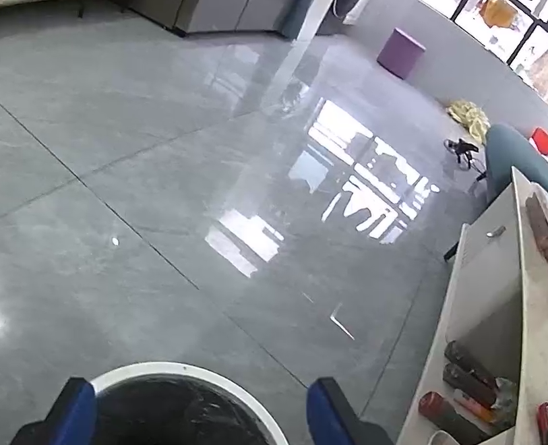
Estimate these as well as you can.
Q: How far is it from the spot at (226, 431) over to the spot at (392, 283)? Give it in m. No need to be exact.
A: Approximately 0.84 m.
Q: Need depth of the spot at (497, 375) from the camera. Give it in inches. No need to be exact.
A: Looks like 31 in.
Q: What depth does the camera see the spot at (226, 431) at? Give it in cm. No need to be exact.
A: Around 41 cm.
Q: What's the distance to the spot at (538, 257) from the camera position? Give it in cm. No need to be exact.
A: Around 73 cm.
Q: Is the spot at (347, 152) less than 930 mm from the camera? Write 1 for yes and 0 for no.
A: 0
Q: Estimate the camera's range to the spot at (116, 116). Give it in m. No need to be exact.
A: The depth is 1.08 m.
